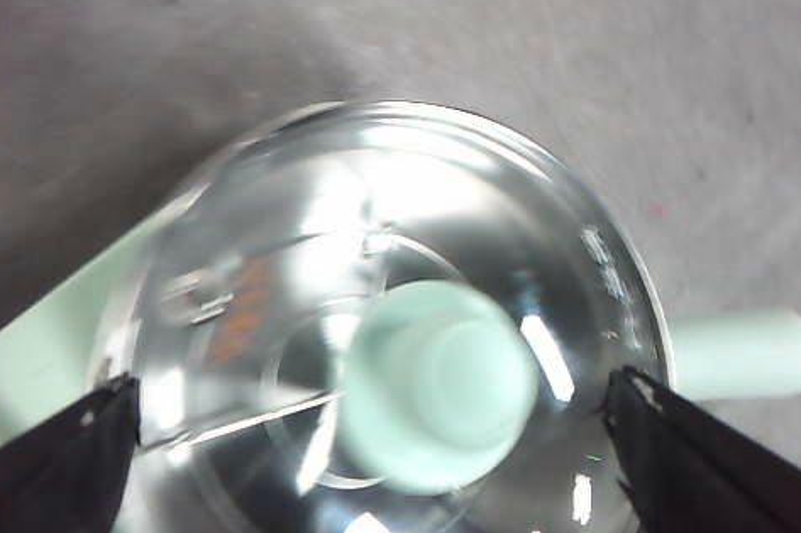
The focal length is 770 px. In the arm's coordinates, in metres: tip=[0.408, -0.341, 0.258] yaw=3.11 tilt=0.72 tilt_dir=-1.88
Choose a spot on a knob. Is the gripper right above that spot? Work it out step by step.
Knob: pixel (436, 384)
Going straight down, the gripper lands at: (260, 446)
Offset right in the picture ≈ 0.021 m
Offset up in the picture ≈ 0.006 m
Picture right, in the arm's axes = (cos(yaw), sin(yaw)) = (cos(3.11), sin(3.11)) = (-1.000, 0.032)
Picture up, in the arm's axes = (-sin(yaw), cos(yaw)) = (-0.032, -1.000)
Move = offset right · picture right + offset up · picture up = 0.021 · (-1.000, 0.032) + 0.006 · (-0.032, -1.000) = (-0.021, -0.005) m
Target = tip + move = (0.408, -0.341) + (-0.021, -0.005) = (0.387, -0.346) m
Distance to move = √((-0.021)² + (-0.005)²) = 0.022 m
Lined up (within 0.02 m)? 0.022 ≥ 0.02, so no
